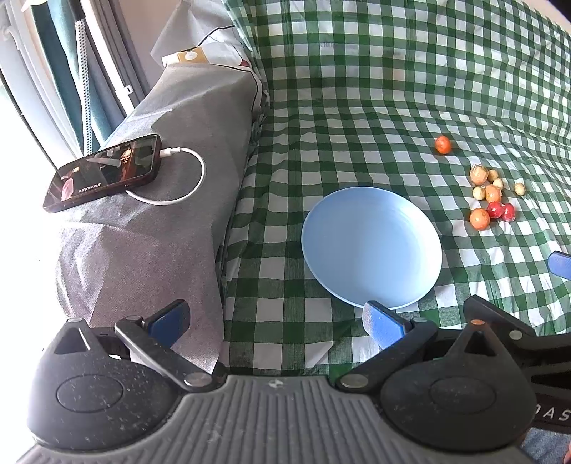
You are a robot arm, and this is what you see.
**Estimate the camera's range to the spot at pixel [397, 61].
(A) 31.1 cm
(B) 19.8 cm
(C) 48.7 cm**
(C) 48.7 cm

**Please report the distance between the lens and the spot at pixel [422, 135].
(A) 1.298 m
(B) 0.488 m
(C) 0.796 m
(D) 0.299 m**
(B) 0.488 m

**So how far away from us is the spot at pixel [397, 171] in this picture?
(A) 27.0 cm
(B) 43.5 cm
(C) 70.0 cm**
(B) 43.5 cm

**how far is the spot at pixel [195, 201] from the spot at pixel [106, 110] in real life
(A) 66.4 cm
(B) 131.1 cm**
(A) 66.4 cm

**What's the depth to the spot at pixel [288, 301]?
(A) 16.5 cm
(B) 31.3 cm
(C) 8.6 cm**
(B) 31.3 cm

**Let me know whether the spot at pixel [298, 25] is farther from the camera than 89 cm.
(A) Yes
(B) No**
(B) No

